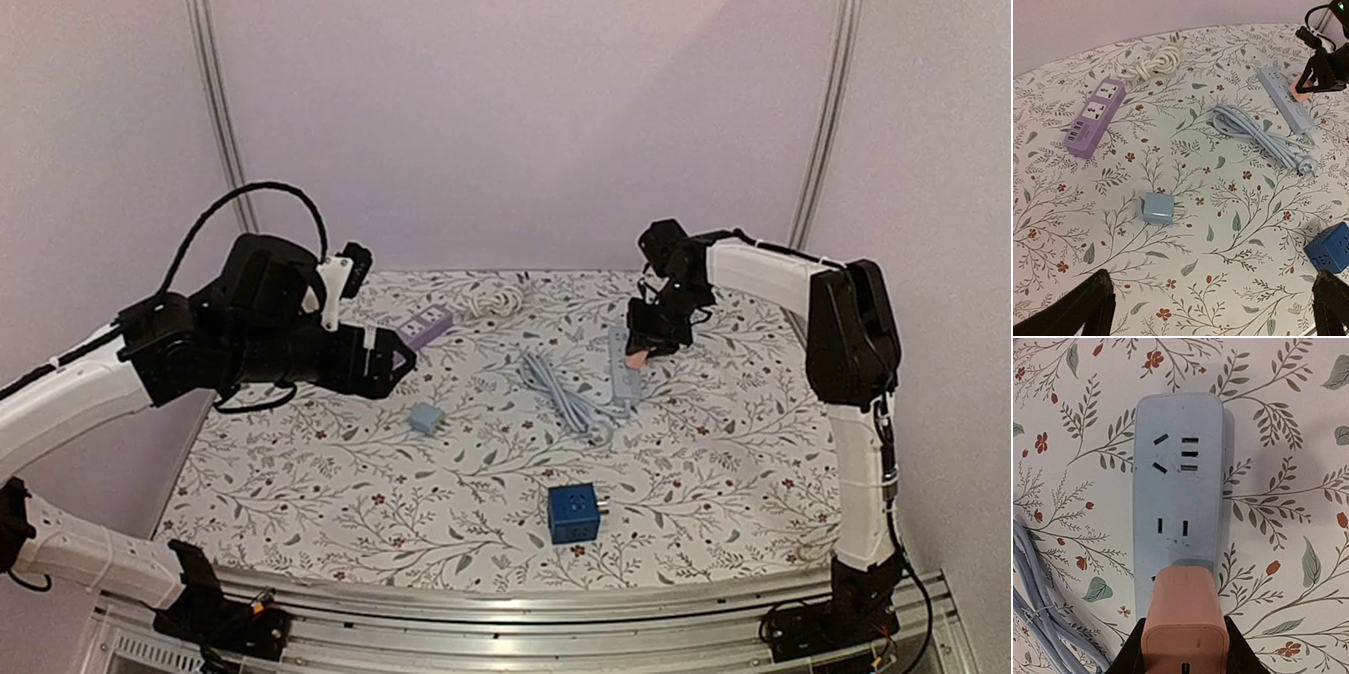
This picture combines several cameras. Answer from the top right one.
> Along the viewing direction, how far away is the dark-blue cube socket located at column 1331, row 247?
~0.304 metres
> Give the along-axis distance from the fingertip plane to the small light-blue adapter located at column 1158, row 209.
~0.205 metres
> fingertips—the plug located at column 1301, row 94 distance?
~0.437 metres
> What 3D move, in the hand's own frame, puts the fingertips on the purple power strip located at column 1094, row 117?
left 0.202 metres / up 0.005 metres / forward 0.304 metres
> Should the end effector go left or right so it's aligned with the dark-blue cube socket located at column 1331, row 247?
right
